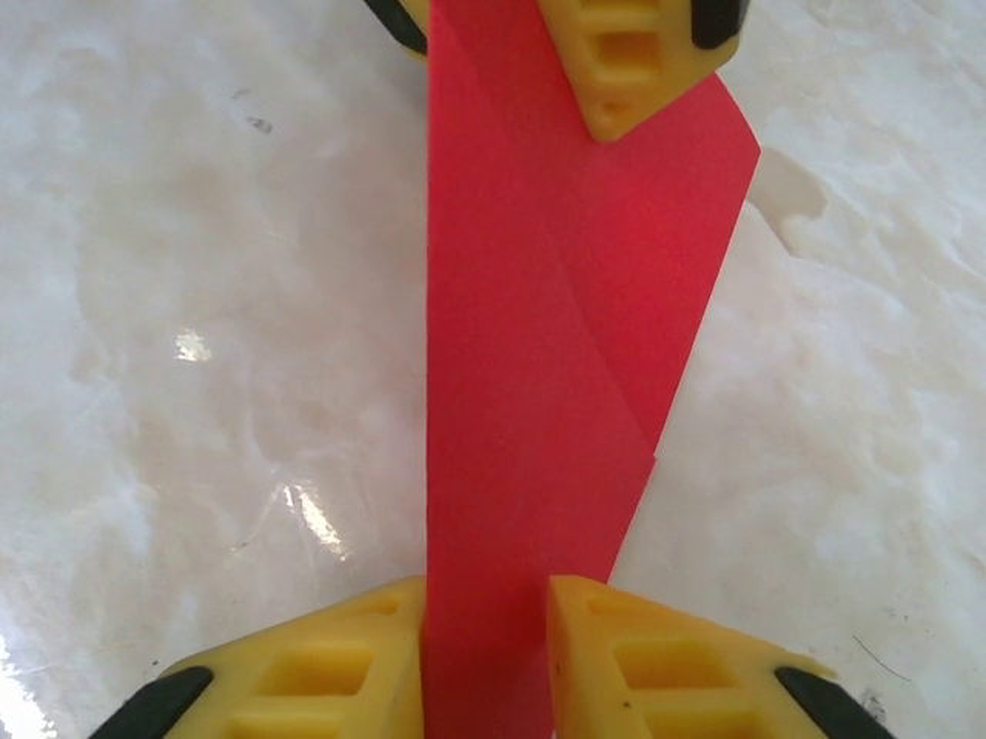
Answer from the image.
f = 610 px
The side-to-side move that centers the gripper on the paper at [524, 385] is 0.4 cm right.
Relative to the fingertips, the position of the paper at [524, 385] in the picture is higher.
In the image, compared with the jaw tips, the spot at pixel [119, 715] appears lower.
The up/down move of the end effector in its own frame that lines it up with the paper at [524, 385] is 3.1 cm up.
